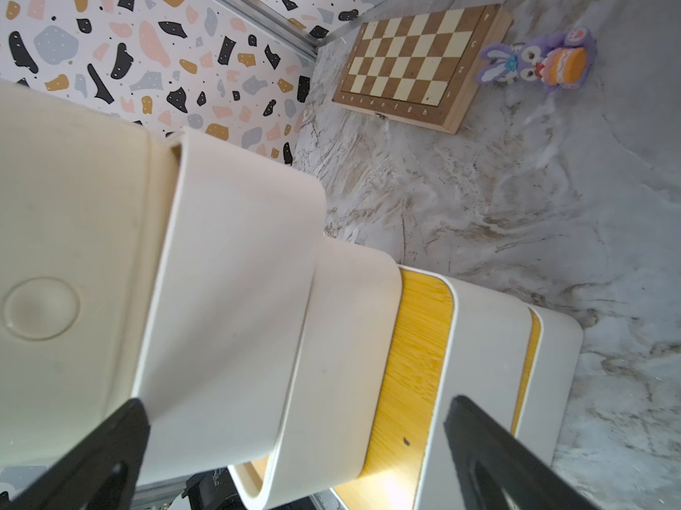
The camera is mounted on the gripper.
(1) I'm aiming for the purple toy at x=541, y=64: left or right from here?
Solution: right
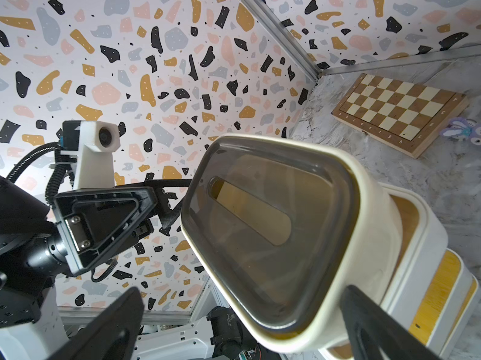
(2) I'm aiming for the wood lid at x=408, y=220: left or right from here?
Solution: right
